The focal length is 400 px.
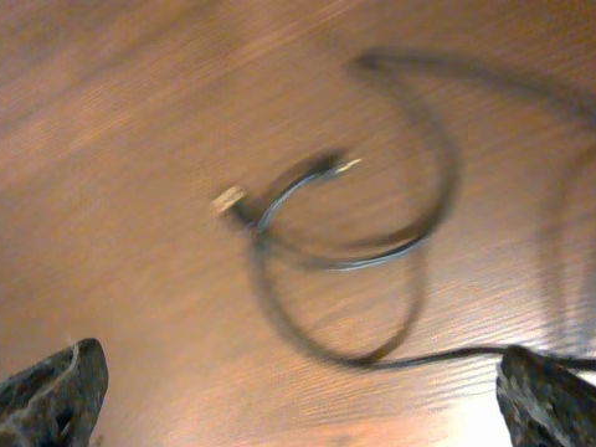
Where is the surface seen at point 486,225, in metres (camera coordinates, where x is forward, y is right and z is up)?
(0.263, 0.124, -0.001)

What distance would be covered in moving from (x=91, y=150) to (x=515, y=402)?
31.0 cm

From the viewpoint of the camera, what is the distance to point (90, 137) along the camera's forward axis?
0.302 metres

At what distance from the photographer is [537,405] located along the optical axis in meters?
0.080

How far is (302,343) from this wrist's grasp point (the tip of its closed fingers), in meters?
0.201

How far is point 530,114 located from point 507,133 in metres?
0.018

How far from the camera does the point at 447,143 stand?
0.862 feet

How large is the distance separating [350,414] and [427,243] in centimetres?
13.4

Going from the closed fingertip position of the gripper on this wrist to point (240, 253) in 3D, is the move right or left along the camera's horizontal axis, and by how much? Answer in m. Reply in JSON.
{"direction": "left", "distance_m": 0.043}

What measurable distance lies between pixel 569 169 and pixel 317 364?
213mm

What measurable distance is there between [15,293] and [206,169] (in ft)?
0.620

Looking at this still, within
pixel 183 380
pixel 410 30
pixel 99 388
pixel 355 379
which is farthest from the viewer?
pixel 183 380

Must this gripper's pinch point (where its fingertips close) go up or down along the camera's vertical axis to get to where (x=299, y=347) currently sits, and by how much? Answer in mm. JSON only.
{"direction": "down", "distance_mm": 54}

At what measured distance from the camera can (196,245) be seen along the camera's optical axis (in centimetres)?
29.6

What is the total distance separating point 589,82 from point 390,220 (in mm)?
150

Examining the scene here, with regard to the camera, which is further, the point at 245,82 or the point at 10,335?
the point at 10,335

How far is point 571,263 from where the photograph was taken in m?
0.257

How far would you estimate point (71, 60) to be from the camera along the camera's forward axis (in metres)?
0.299

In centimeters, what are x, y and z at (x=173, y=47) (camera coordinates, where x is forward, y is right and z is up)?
(28.6, -8.8, 12.5)

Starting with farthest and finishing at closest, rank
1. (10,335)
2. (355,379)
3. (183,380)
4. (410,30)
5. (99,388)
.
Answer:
(10,335) → (183,380) → (355,379) → (410,30) → (99,388)

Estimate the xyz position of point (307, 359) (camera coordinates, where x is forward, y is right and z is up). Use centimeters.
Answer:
(29.0, 0.7, -9.8)

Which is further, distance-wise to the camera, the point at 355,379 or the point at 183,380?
the point at 183,380

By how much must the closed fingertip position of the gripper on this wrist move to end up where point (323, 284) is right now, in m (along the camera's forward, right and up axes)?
(0.189, 0.016, -0.009)

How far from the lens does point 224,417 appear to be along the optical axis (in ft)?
0.997

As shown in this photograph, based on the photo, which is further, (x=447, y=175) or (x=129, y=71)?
(x=129, y=71)

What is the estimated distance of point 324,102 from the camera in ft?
0.896

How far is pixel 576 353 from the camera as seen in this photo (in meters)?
0.261
